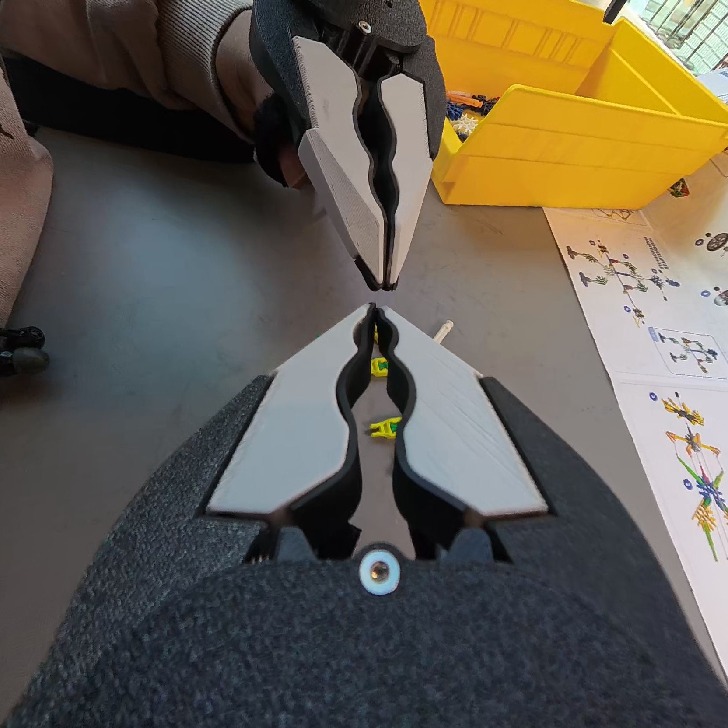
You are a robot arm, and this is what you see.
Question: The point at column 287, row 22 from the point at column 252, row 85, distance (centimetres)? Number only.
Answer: 8.1

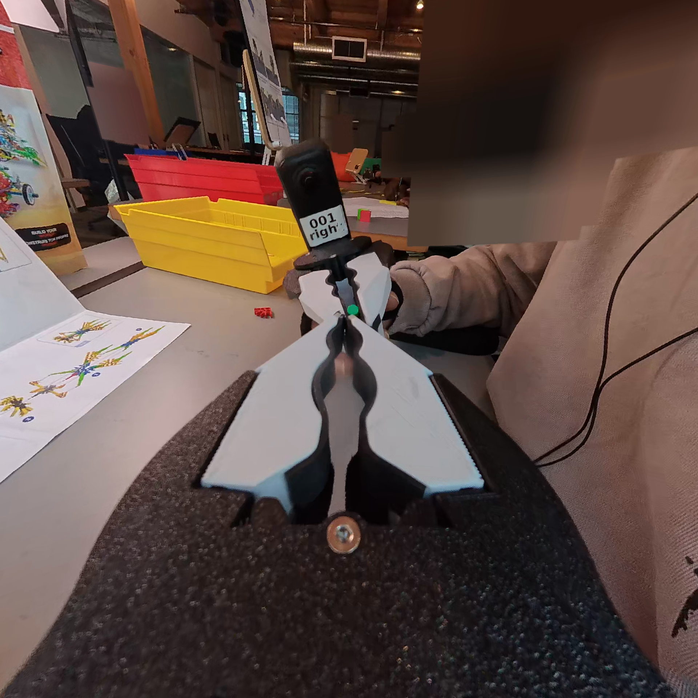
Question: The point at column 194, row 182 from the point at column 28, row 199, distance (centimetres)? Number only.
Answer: 31.0

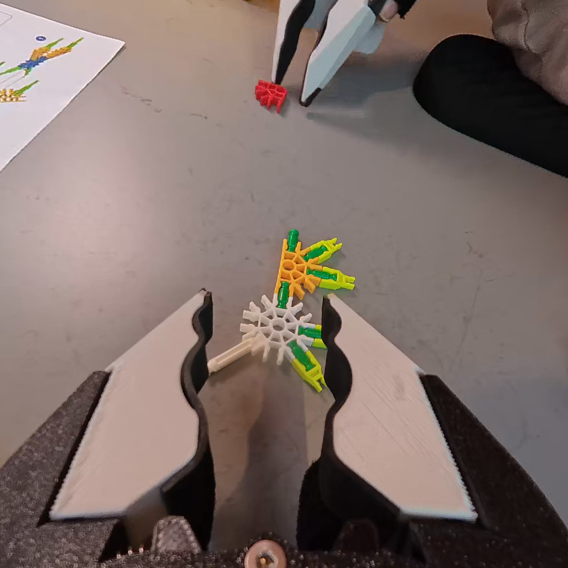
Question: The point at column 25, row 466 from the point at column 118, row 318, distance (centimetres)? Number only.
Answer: 11.6

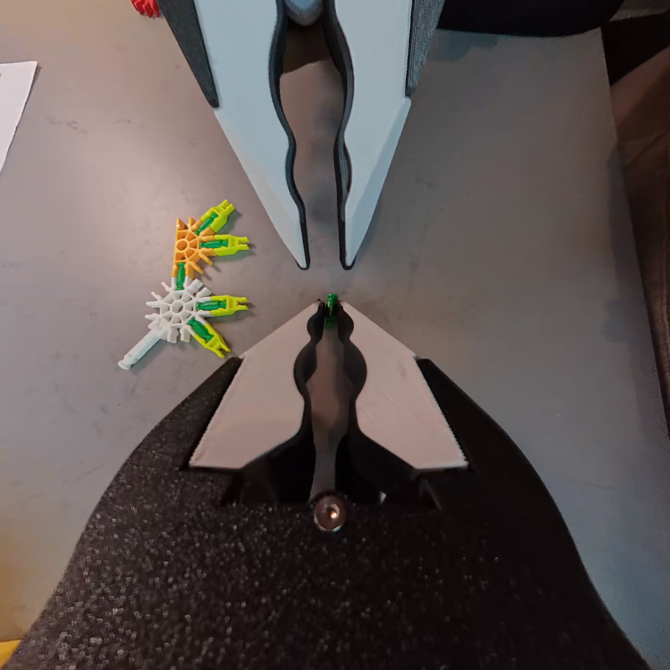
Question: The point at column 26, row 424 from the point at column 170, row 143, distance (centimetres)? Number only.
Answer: 19.0

